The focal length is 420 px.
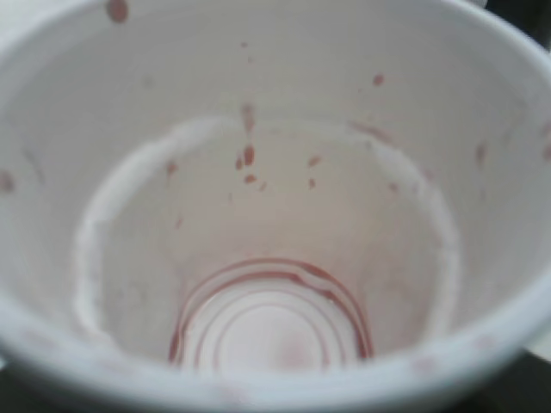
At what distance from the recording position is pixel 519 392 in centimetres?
5.6
